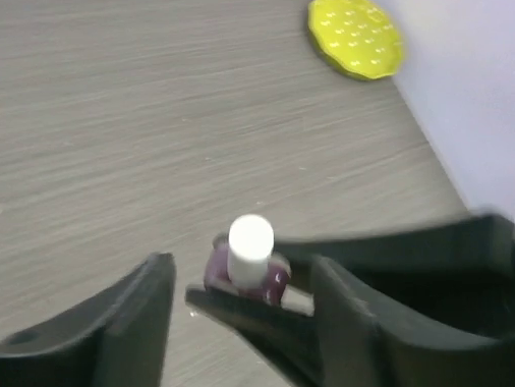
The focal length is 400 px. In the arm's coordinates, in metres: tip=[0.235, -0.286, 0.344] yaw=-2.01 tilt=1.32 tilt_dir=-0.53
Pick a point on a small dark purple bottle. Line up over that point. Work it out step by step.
Small dark purple bottle: at (244, 268)
Going straight down, the gripper lands at: (242, 265)
Offset right in the image ≈ 0.000 m
Offset up in the image ≈ -0.001 m
Image right, in the arm's axes = (cos(yaw), sin(yaw)) = (cos(-2.01), sin(-2.01)) = (-0.425, -0.905)
Image up, in the arm's axes = (-sin(yaw), cos(yaw)) = (0.905, -0.425)
Move = offset right * image right + offset up * image up = 0.000 * (-0.425, -0.905) + (-0.001) * (0.905, -0.425) = (-0.001, 0.000) m
Target = tip + move = (0.235, -0.286) + (-0.001, 0.000) = (0.234, -0.286) m
Distance to move = sqrt((-0.001)^2 + 0.000^2) = 0.001 m
Already lined up (within 0.02 m)? 0.001 < 0.02, so yes
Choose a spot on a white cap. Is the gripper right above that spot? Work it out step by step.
White cap: at (251, 230)
Going straight down, the gripper lands at: (242, 265)
Offset right in the image ≈ -0.002 m
Offset up in the image ≈ 0.008 m
Image right, in the arm's axes = (cos(yaw), sin(yaw)) = (cos(-2.01), sin(-2.01)) = (-0.425, -0.905)
Image up, in the arm's axes = (-sin(yaw), cos(yaw)) = (0.905, -0.425)
Move = offset right * image right + offset up * image up = -0.002 * (-0.425, -0.905) + 0.008 * (0.905, -0.425) = (0.008, -0.002) m
Target = tip + move = (0.235, -0.286) + (0.008, -0.002) = (0.243, -0.288) m
Distance to move = sqrt(0.008^2 + (-0.002)^2) = 0.008 m
Lined up (within 0.02 m)? 0.008 < 0.02, so yes
